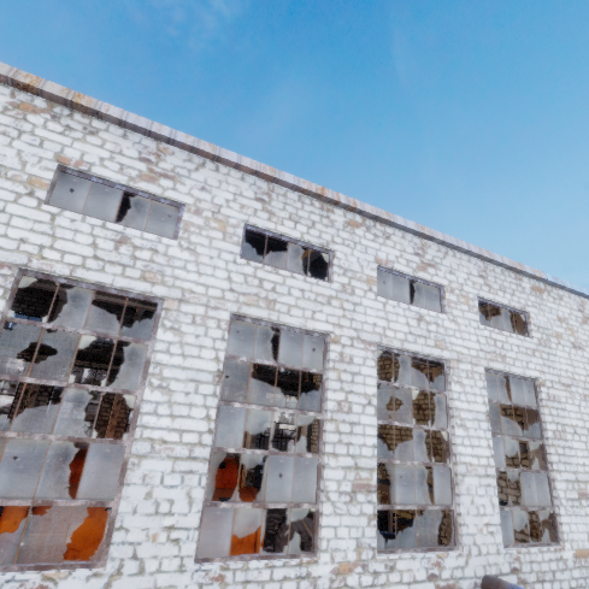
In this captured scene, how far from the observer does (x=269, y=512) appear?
20.6 metres

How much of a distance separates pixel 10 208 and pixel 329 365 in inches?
322

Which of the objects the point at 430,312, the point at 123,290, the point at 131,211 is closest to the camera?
the point at 123,290

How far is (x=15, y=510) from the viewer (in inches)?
349

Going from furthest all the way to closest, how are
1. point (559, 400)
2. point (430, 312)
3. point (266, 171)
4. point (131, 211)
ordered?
point (559, 400) > point (131, 211) > point (430, 312) > point (266, 171)

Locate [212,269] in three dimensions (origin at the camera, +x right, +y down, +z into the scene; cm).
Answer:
(-204, -65, 952)

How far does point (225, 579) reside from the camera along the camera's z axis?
8.02 metres

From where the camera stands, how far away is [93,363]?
23.0m

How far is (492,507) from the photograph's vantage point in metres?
11.8

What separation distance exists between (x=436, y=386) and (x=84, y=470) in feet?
54.5

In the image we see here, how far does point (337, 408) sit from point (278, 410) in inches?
64.2

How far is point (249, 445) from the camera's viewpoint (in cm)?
2648

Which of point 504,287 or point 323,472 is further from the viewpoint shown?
point 504,287

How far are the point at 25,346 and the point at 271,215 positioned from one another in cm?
1889

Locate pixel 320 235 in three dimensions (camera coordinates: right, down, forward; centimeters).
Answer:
(78, -178, 1141)

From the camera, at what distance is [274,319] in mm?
9975

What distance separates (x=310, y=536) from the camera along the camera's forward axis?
39.4 feet

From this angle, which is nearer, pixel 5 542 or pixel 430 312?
pixel 5 542

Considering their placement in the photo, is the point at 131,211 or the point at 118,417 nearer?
the point at 131,211

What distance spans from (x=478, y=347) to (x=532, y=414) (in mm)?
4010

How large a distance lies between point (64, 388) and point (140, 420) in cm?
1957

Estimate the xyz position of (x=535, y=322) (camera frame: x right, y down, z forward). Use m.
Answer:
(9.35, 1.03, 15.31)

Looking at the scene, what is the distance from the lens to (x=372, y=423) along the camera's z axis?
10.6 m
